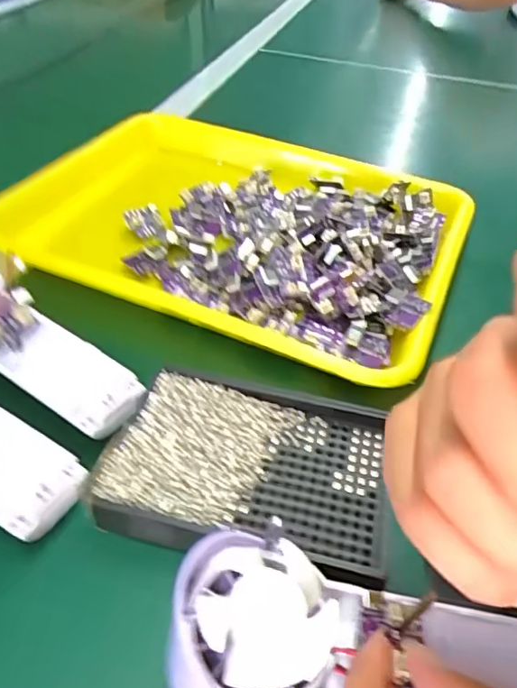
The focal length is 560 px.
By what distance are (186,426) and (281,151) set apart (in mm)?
326

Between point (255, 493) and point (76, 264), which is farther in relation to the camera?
point (76, 264)

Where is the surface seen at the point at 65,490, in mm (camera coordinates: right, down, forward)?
(-89, 67, 263)

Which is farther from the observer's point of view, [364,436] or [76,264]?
[76,264]

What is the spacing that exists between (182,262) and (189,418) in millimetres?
139

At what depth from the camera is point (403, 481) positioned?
0.163 m

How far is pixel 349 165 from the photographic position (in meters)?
0.499

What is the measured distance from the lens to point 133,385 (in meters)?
0.305

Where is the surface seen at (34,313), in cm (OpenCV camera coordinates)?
(-13.3, -1.8, 33.2)

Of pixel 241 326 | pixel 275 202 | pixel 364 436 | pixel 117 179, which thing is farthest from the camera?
pixel 117 179

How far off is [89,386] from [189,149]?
0.322 m

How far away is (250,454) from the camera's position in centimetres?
28.8

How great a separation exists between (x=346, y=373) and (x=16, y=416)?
0.175 m

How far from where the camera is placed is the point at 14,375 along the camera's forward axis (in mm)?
304

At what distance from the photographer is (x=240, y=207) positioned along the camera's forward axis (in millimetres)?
444

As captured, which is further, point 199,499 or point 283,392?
point 283,392

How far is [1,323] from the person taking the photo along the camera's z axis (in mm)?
324

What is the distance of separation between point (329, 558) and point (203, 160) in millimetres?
400

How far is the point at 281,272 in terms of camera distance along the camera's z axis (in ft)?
1.212

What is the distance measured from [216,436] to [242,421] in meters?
0.017

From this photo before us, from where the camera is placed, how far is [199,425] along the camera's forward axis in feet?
0.958

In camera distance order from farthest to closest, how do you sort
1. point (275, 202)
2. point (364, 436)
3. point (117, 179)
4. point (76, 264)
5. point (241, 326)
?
point (117, 179) > point (275, 202) > point (76, 264) > point (241, 326) > point (364, 436)

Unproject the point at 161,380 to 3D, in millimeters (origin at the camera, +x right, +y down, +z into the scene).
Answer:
(-53, 20, 310)
